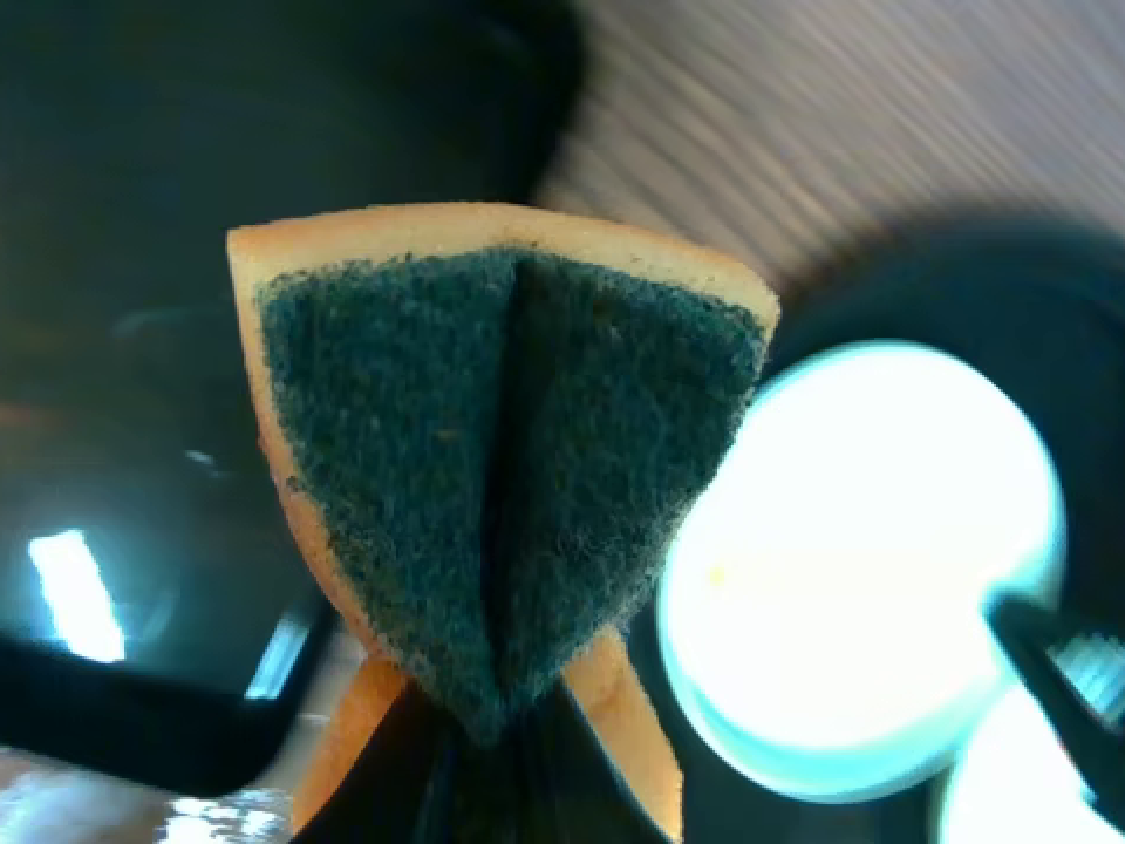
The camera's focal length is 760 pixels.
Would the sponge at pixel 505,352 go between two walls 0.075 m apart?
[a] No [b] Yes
[b]
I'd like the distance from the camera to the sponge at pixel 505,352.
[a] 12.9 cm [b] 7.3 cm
[b]
